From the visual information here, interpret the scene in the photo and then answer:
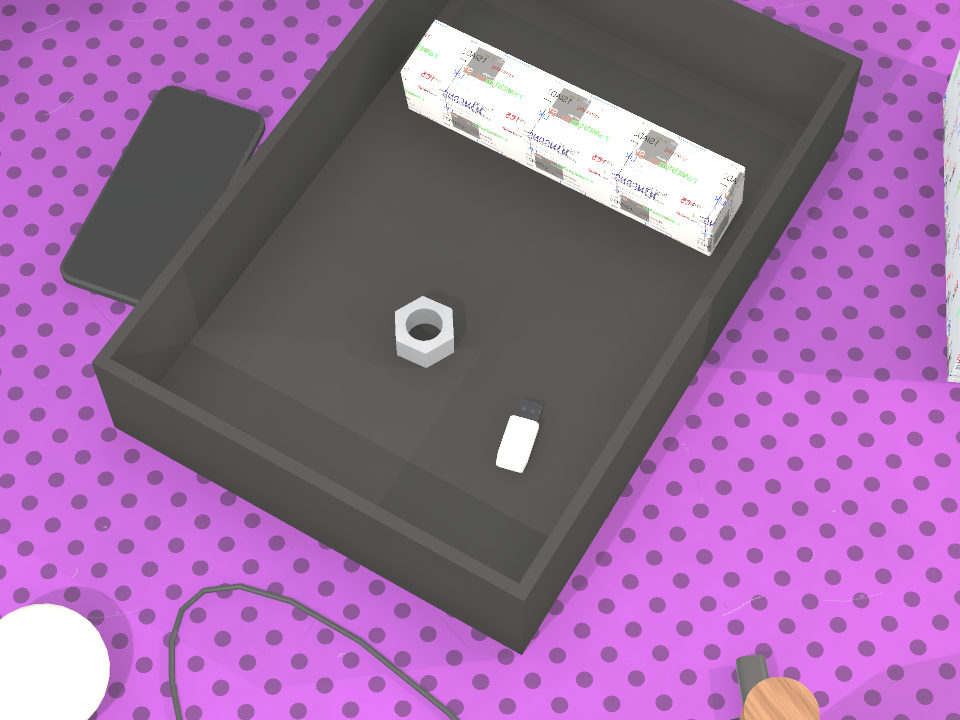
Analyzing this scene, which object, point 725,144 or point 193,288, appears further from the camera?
point 725,144

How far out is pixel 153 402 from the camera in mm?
1062

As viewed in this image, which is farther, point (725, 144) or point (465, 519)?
point (725, 144)

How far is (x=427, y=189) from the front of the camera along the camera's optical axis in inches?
47.25

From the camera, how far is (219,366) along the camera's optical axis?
114.4 centimetres

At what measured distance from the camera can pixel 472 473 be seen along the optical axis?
3.649ft

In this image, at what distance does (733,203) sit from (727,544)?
0.658 ft

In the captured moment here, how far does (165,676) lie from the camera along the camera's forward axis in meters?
1.06

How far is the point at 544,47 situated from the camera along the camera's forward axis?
1249 millimetres

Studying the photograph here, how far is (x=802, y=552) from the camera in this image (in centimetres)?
109.3

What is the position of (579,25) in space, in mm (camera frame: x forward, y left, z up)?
(1257, -61, 205)

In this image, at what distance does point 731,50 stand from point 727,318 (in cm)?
16.6

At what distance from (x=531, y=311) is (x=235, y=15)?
279 millimetres

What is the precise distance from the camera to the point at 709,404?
3.724 ft

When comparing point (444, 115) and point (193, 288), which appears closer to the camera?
point (193, 288)

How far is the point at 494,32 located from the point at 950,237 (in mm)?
303

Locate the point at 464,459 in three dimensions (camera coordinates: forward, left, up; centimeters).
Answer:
(111.6, 0.8, -5.4)

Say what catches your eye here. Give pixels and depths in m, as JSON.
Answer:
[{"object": "phone", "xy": [160, 191], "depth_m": 1.194}, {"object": "box", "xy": [573, 137], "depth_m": 1.163}]
